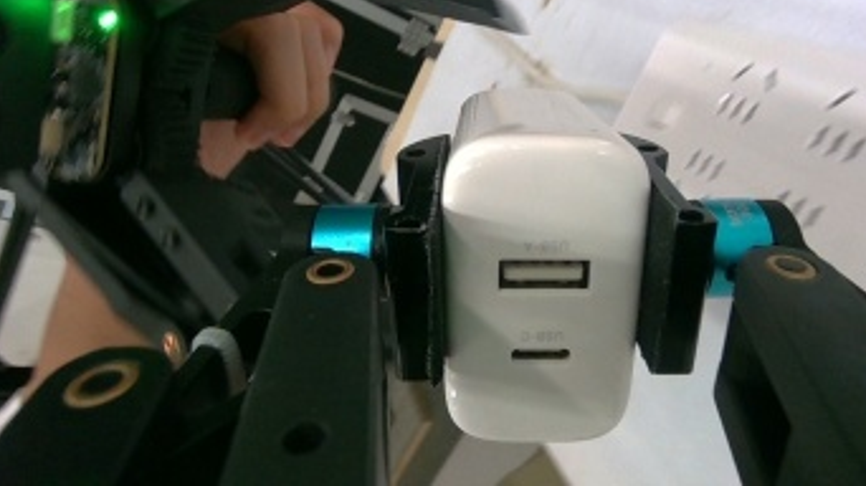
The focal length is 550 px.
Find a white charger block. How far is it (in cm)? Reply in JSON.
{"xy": [545, 178], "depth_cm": 8.6}
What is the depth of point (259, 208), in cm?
15.7
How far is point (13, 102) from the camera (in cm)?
13.7
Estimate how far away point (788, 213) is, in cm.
8.8
